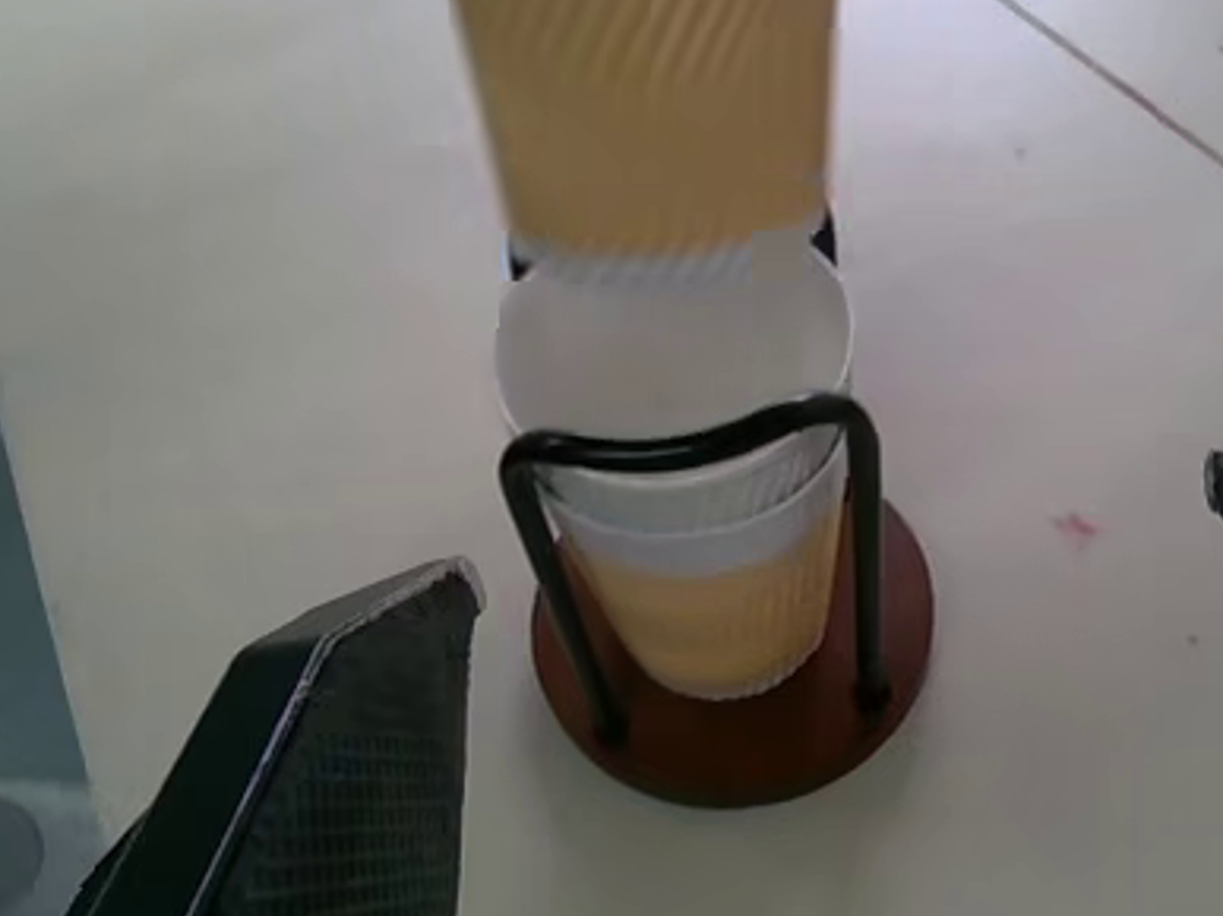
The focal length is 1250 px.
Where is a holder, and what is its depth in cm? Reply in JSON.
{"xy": [763, 750], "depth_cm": 28.8}
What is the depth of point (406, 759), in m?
0.09
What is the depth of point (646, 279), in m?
0.20
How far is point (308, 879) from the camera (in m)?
0.07
